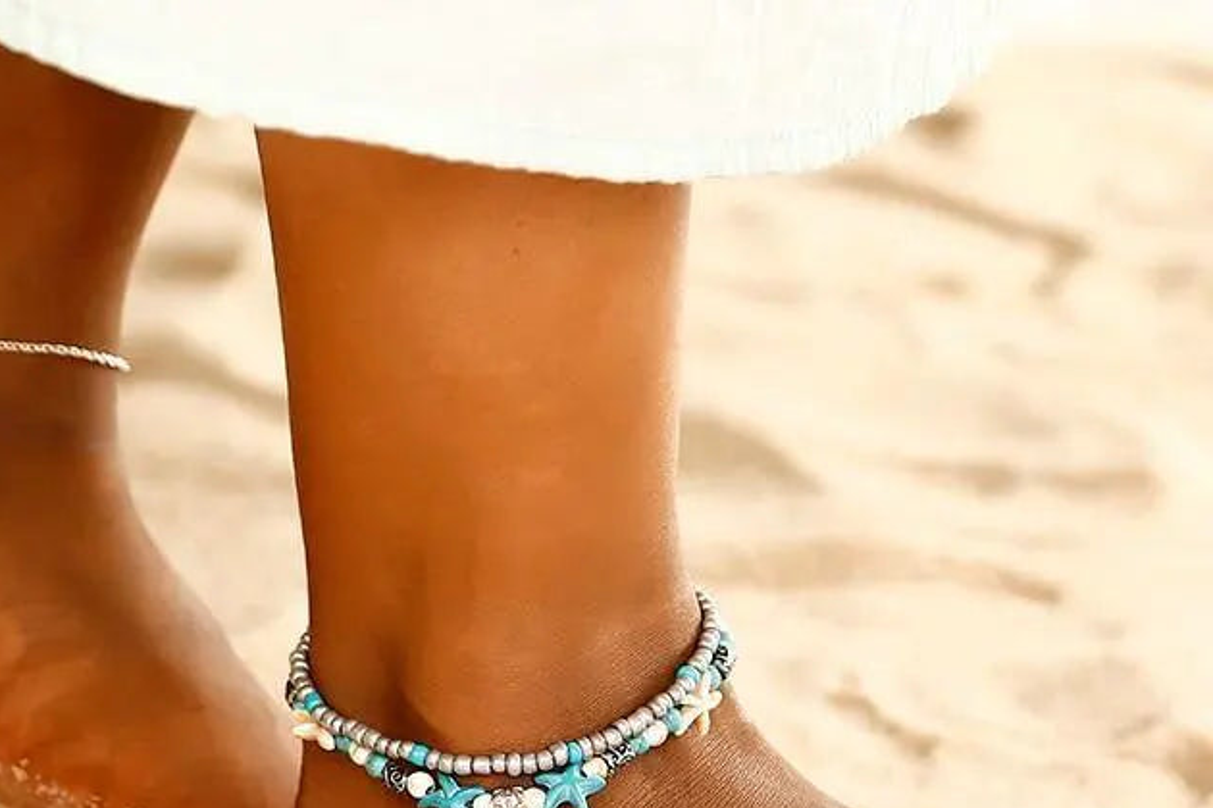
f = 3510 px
Question: Guess how far the beaded strand located at (545, 762) is from the lens.
Answer: Around 57.8cm

